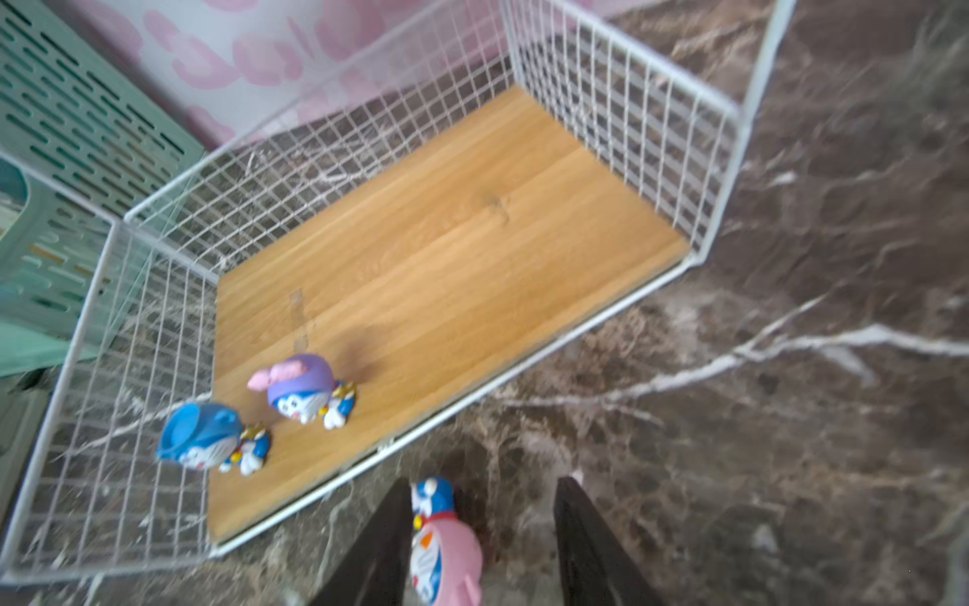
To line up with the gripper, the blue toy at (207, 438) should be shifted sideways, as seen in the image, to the right.
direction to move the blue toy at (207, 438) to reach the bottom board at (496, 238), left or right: right
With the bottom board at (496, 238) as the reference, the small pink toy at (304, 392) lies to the left in the picture.
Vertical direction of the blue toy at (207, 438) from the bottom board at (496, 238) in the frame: down
